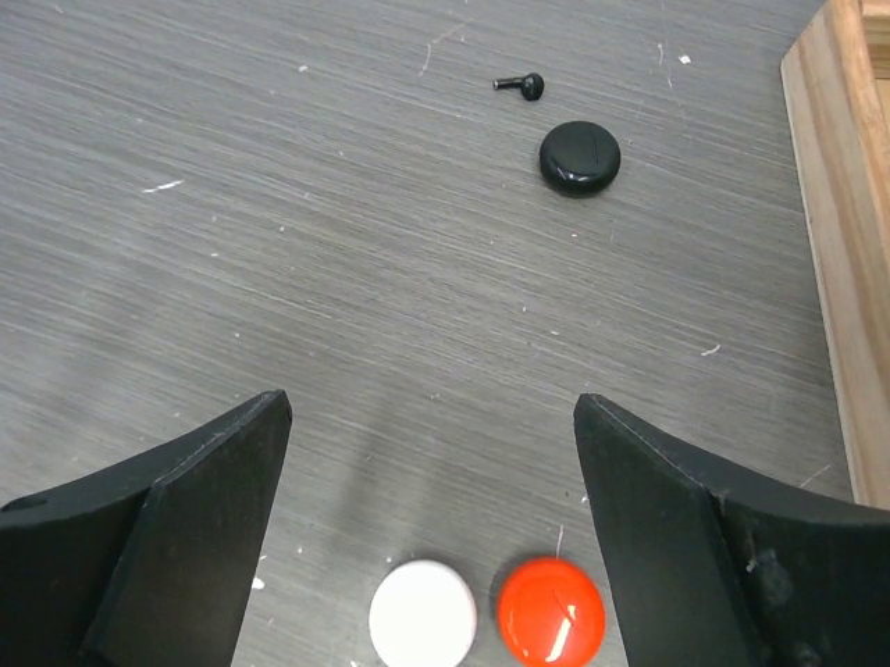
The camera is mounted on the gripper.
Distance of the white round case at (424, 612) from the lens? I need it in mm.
approx. 247 millimeters
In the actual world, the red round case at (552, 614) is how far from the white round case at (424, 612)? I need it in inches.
approx. 2.3 inches
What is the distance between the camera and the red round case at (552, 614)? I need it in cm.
approx. 24.3 centimeters
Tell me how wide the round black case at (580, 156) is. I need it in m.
approx. 0.048 meters
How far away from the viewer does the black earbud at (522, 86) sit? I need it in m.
approx. 0.356 meters
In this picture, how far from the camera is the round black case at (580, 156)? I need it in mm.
approx. 324 millimeters
